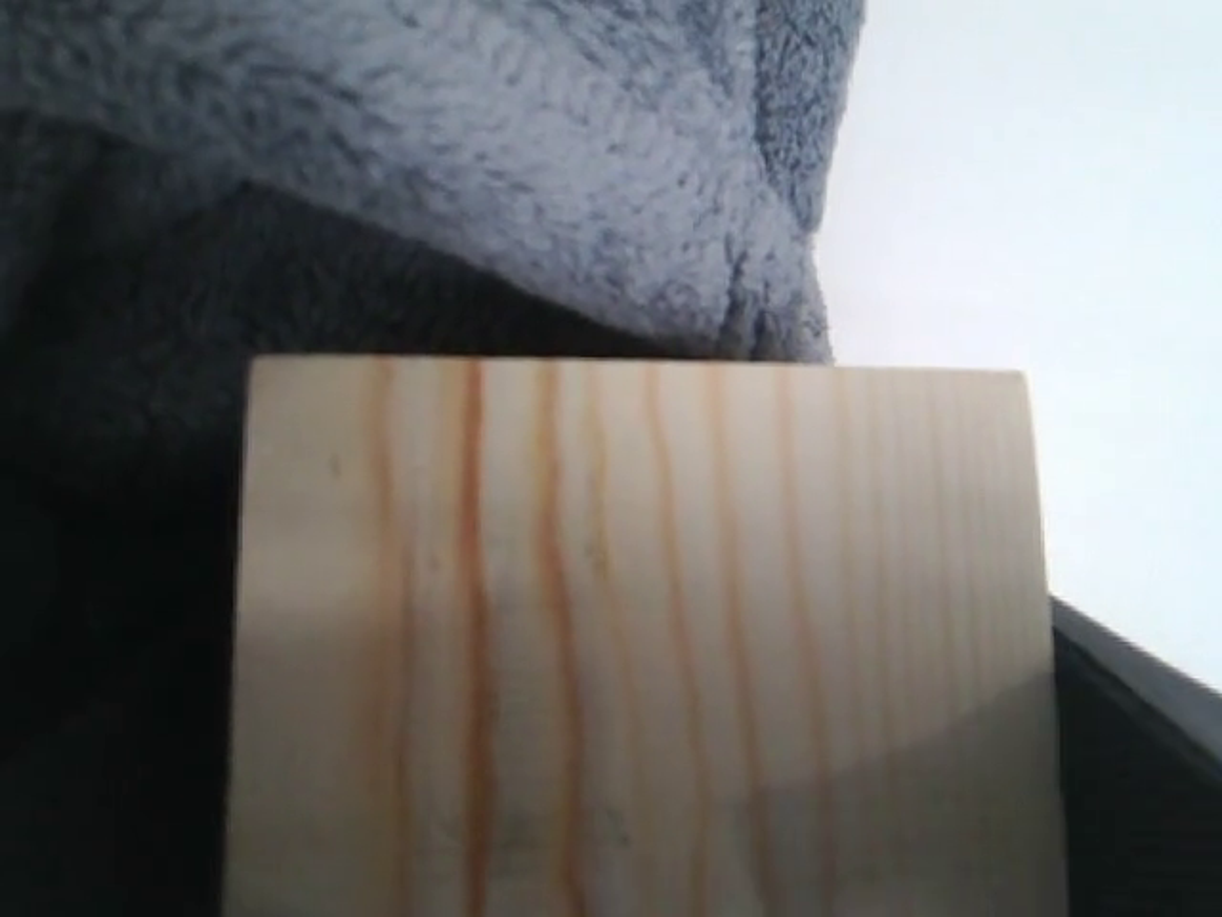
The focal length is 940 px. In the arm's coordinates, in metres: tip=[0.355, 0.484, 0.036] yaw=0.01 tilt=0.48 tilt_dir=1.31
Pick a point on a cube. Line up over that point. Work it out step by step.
Cube: at (640, 631)
Where the gripper would land: (622, 683)
Error right in the image: about -0.005 m
Error up in the image: about 0.011 m
Image right, in the arm's axes = (cos(yaw), sin(yaw)) = (cos(0.01), sin(0.01)) = (1.000, 0.010)
Image up, in the arm's axes = (-sin(yaw), cos(yaw)) = (-0.010, 1.000)
Move = error right * image right + error up * image up = -0.005 * (1.000, 0.010) + 0.011 * (-0.010, 1.000) = (-0.005, 0.011) m
New position = tip + move = (0.355, 0.484) + (-0.005, 0.011) = (0.350, 0.495) m
Length of the move = sqrt((-0.005)^2 + 0.011^2) = 0.012 m
Lined up already (within 0.02 m)? 0.012 < 0.02, so yes
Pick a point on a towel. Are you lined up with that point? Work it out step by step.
Towel: at (478, 153)
Where the gripper would land: (622, 683)
Error right in the image: about -0.020 m
Error up in the image: about 0.054 m
Image right, in the arm's axes = (cos(yaw), sin(yaw)) = (cos(0.01), sin(0.01)) = (1.000, 0.010)
Image up, in the arm's axes = (-sin(yaw), cos(yaw)) = (-0.010, 1.000)
Move = error right * image right + error up * image up = -0.020 * (1.000, 0.010) + 0.054 * (-0.010, 1.000) = (-0.021, 0.054) m
New position = tip + move = (0.355, 0.484) + (-0.021, 0.054) = (0.334, 0.538) m
Length of the move = sqrt((-0.021)^2 + 0.054^2) = 0.058 m
Lined up (within 0.02 m)? 0.058 >= 0.02, so no
